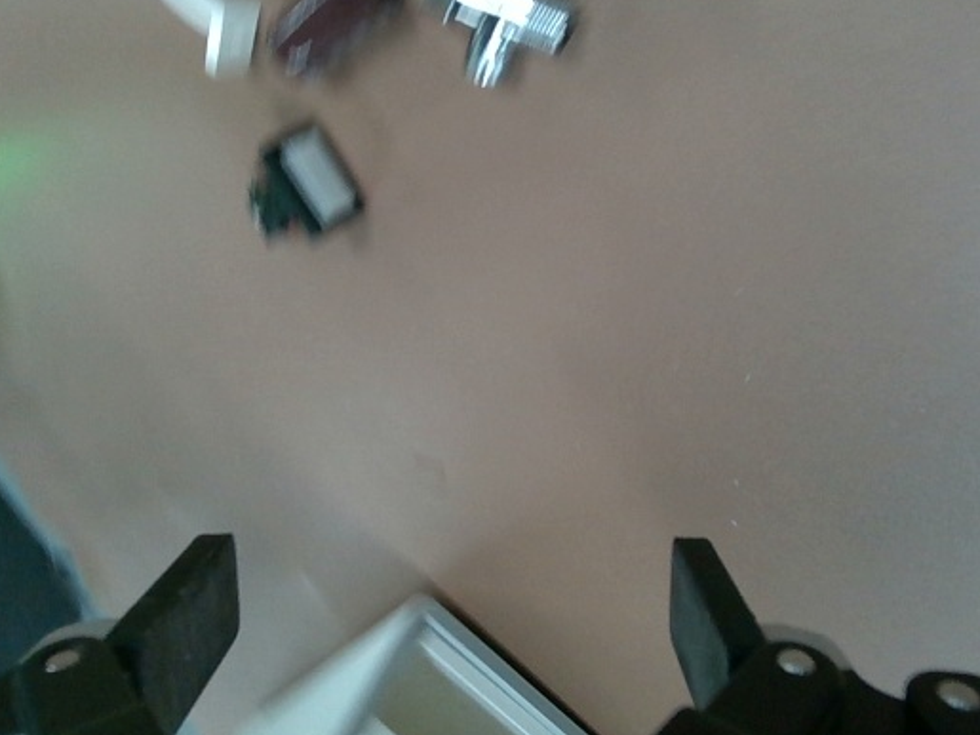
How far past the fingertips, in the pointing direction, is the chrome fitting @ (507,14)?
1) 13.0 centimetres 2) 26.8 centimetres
1
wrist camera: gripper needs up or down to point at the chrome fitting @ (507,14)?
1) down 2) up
2
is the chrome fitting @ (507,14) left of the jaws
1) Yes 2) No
2
